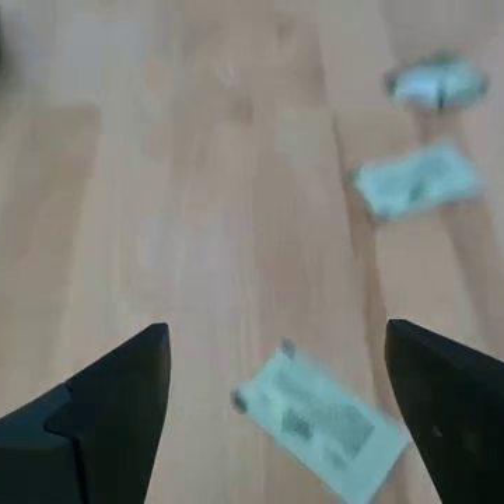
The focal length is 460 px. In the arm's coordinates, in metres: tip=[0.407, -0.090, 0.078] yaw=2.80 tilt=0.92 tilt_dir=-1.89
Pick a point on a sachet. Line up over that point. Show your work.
Sachet: pixel (321, 422)
Where the gripper would land: (265, 419)
Gap right in the picture ≈ 0.022 m
Gap up in the picture ≈ -0.001 m
Picture right, in the arm's axes = (cos(yaw), sin(yaw)) = (cos(2.80), sin(2.80)) = (-0.942, 0.335)
Picture up, in the arm's axes = (-sin(yaw), cos(yaw)) = (-0.335, -0.942)
Move = gap right * picture right + gap up * picture up = 0.022 * (-0.942, 0.335) + (-0.001) * (-0.335, -0.942) = (-0.020, 0.008) m
New position = tip + move = (0.407, -0.090) + (-0.020, 0.008) = (0.387, -0.082) m
Length of the move = sqrt((-0.020)^2 + 0.008^2) = 0.022 m
Lined up before moving (within 0.02 m)? 0.022 >= 0.02, so no
